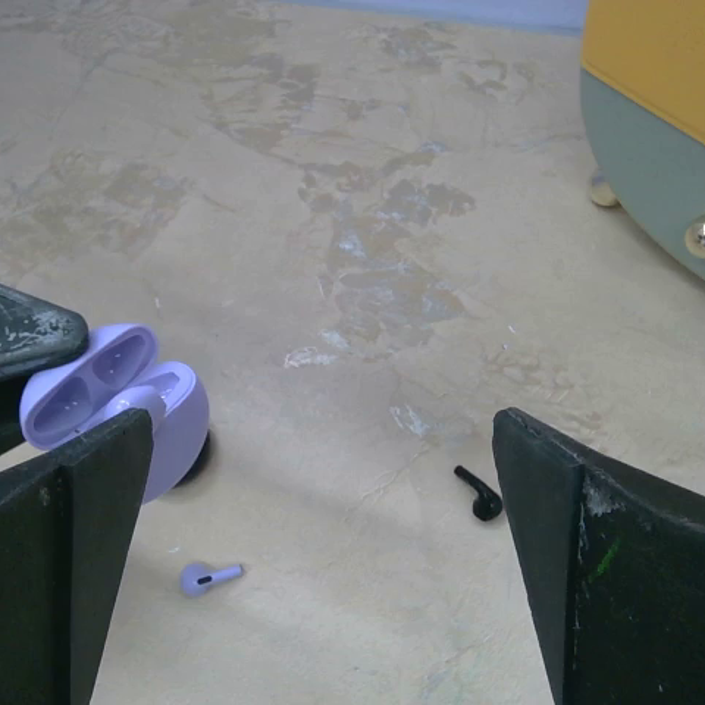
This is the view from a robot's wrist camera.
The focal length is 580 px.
> If a line-scan sensor read this frame column by column starting from the left edge, which would it capture first, the black earbud at pixel (486, 505) or the lilac earbud at pixel (196, 579)?
the lilac earbud
> If the camera rolled a half turn around its lens axis, which side of the image would the charging case at pixel (118, 375) be on, left or right?
right
> Spin the picture a full turn in its own plane. Which side of the black earbud at pixel (486, 505) is the lilac earbud at pixel (196, 579) on then, left or right?
left
> If I poke the charging case at pixel (118, 375) on its left side, will it slide toward the centre of the photo?
yes
